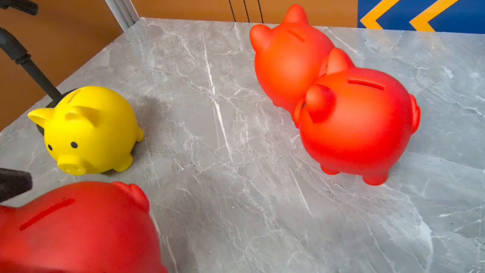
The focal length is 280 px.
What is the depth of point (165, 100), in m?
0.497
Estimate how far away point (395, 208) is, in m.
0.291
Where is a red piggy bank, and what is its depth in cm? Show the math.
Pixel: (358, 113)
Edges: (306, 92), (403, 152)
Apparent size = √((403 - 306)² + (152 - 92)²) = 114 px
Physical size ≈ 10.5 cm
Distance from the camera = focal length · physical size / apparent size = 280 · 10.5 / 114 = 25.8 cm
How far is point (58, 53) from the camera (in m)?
0.646
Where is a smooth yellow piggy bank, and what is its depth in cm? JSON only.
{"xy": [93, 132], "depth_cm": 34.6}
